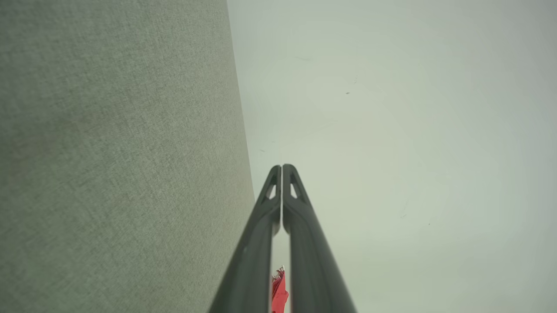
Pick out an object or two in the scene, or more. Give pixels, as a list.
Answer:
- garment (278, 291)

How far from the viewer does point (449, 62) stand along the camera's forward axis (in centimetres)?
42.5
